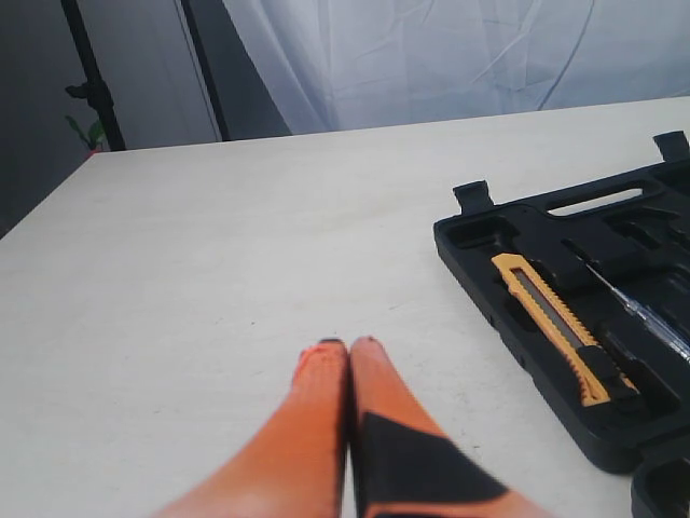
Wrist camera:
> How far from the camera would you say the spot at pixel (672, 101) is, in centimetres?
63.0 centimetres
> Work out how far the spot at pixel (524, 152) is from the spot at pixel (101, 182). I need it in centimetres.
50.2 centimetres
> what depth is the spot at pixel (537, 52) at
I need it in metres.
0.732 metres
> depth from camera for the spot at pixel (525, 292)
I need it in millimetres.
353 millimetres
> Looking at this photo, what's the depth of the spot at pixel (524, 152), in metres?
0.576 metres
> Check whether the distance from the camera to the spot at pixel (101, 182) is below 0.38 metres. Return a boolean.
false
